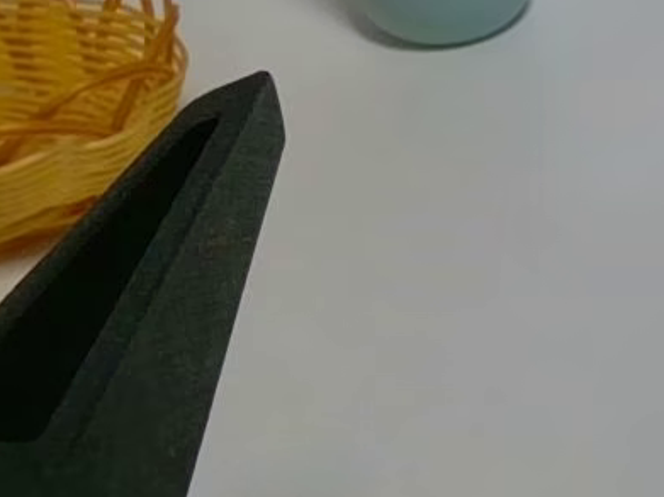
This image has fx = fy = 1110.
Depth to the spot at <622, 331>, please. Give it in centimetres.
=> 26.8
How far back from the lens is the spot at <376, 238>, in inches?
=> 12.5
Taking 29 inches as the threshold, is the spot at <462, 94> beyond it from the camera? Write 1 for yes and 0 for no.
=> 0
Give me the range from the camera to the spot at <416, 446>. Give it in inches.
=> 10.0
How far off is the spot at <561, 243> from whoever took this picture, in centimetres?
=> 29.8
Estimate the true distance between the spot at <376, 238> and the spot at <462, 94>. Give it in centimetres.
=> 7.5
